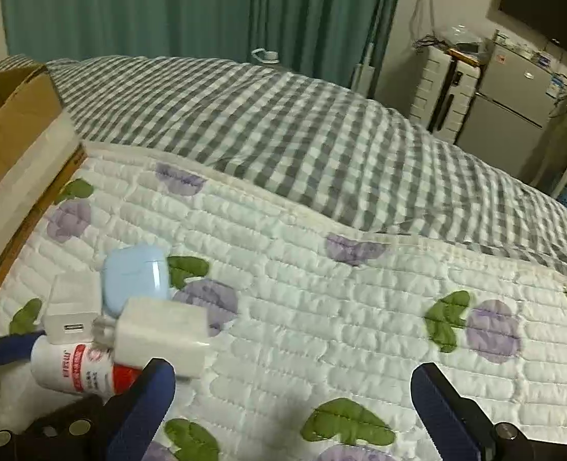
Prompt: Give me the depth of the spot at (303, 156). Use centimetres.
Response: 25.7 cm

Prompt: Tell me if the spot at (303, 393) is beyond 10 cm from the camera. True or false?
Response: True

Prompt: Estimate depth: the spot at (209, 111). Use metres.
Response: 0.285 m

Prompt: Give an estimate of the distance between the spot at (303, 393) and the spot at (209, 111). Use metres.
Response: 0.256 m

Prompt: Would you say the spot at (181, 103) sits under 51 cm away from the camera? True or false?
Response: True

